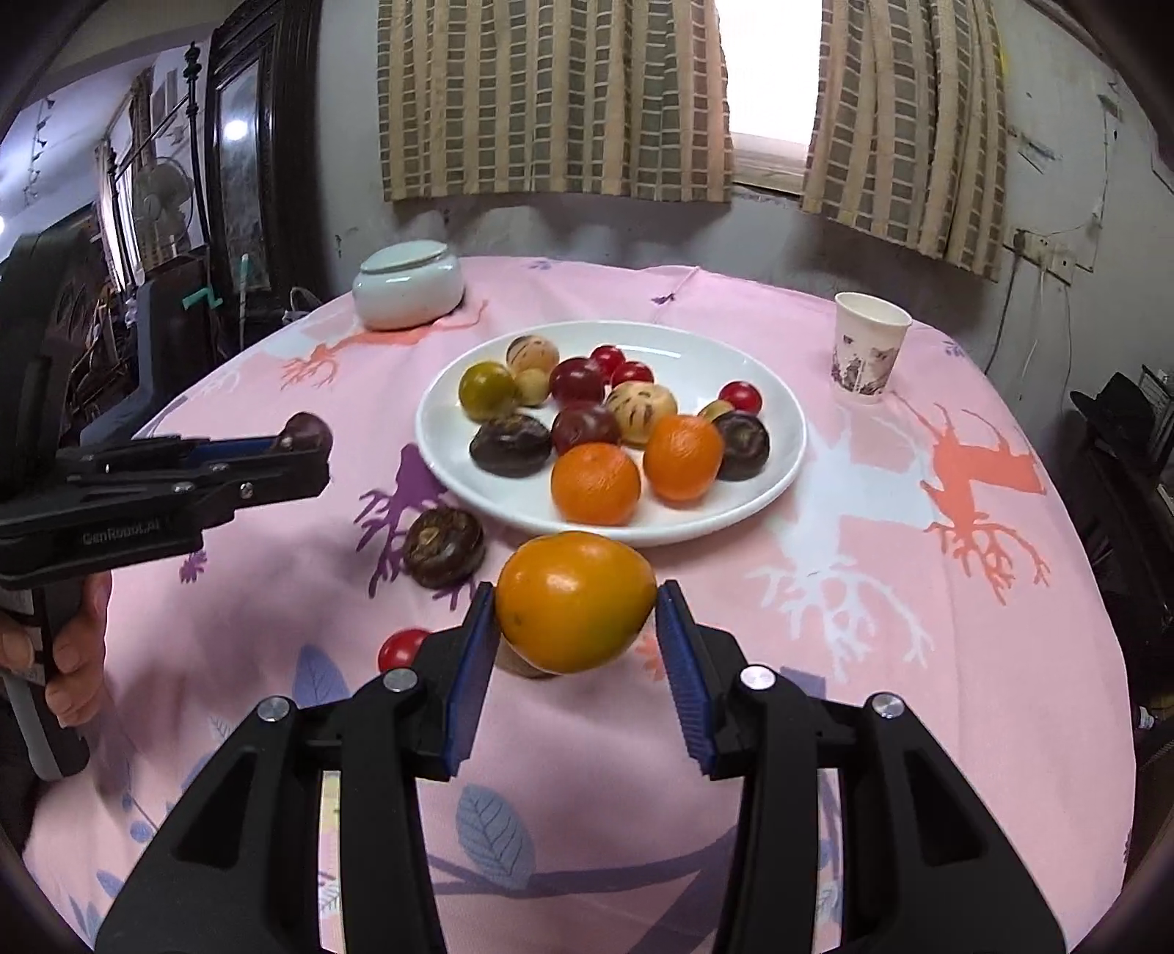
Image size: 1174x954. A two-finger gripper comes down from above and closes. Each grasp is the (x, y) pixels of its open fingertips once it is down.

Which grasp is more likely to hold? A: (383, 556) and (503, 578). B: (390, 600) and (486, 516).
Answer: A

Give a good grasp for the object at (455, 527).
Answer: [[411, 519], [476, 600]]

